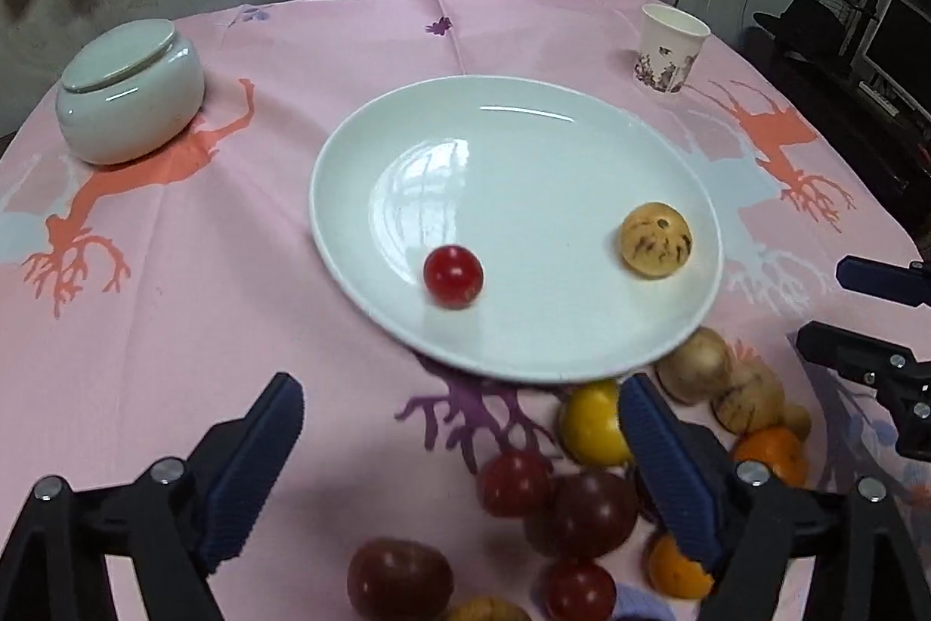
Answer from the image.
Prompt: If depth keying removed only the more distant of the small red tomato @ [452, 268] and the paper cup, would the paper cup disappear from the picture?
A) yes
B) no
Response: A

Prompt: If x increases rightward in the image, is the image x of the small red tomato @ [452, 268] minus the image x of the paper cup positive or negative?
A) negative
B) positive
Response: A

Prompt: If the paper cup were spun around to face directly toward the small red tomato @ [452, 268], which side of the picture would it be facing, right or left?
A) right
B) left
Response: B

